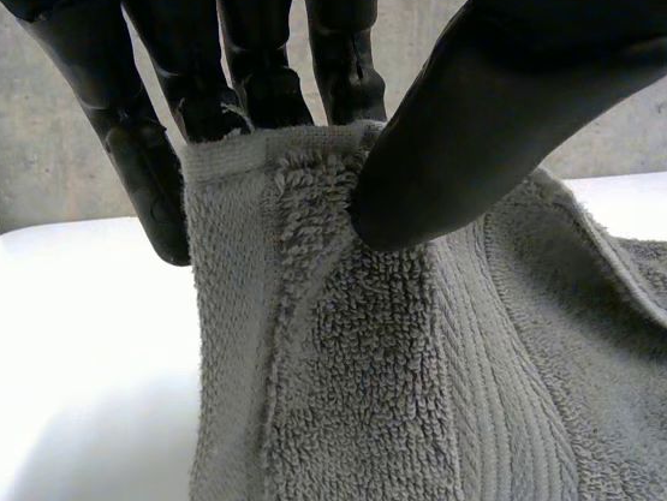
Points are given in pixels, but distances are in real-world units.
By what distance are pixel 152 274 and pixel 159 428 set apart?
206 mm

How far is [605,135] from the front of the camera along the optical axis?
0.779 meters

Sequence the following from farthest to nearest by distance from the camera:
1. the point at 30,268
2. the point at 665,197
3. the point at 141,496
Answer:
the point at 665,197 → the point at 30,268 → the point at 141,496

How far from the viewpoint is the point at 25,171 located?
1.888 feet

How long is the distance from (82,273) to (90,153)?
212 mm

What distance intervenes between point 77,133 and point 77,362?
0.371 m

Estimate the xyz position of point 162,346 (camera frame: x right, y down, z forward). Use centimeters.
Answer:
(-12.0, 6.8, 32.8)

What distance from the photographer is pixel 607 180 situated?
2.159ft

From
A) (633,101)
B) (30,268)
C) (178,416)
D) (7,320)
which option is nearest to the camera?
(178,416)

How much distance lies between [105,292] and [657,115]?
87.7 cm

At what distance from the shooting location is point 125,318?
1.201 feet

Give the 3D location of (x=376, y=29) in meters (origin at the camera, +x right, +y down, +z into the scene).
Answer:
(0.058, -0.297, 0.634)

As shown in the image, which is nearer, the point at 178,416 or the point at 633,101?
the point at 178,416

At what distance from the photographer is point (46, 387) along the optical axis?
0.294 meters

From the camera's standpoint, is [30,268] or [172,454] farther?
[30,268]

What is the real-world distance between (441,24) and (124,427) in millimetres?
630

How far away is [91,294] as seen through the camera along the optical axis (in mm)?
408

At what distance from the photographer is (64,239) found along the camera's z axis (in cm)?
54.4

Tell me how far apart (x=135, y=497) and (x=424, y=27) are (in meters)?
0.643

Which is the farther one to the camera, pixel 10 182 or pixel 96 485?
pixel 10 182

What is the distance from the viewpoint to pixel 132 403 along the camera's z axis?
10.96 inches

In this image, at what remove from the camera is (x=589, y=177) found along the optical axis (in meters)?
0.675

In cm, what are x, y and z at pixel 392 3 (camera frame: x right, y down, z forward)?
(7.8, -33.0, 62.9)
